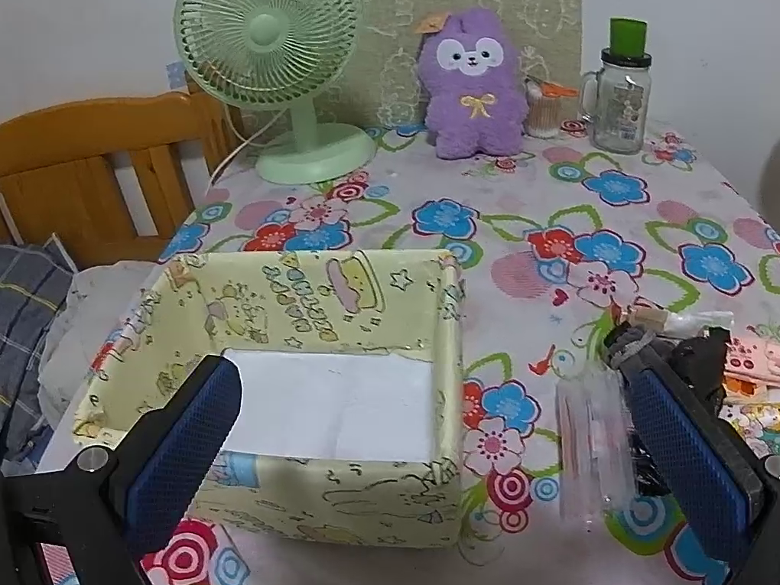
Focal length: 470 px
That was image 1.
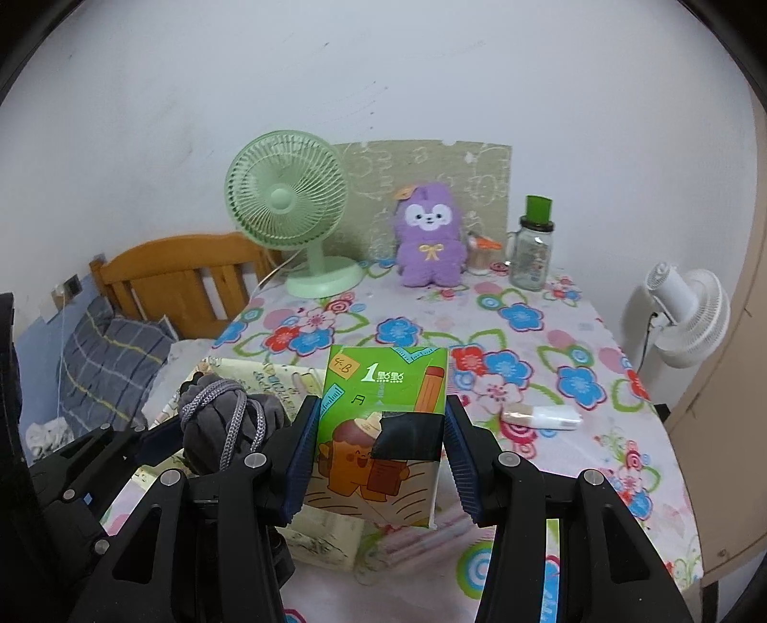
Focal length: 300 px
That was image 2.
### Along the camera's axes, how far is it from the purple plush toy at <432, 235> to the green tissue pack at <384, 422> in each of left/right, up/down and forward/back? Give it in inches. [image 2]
left: 4, down: 8, back: 17

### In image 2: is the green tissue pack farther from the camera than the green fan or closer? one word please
closer

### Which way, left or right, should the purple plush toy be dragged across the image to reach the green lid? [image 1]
right

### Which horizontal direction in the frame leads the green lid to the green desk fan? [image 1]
left

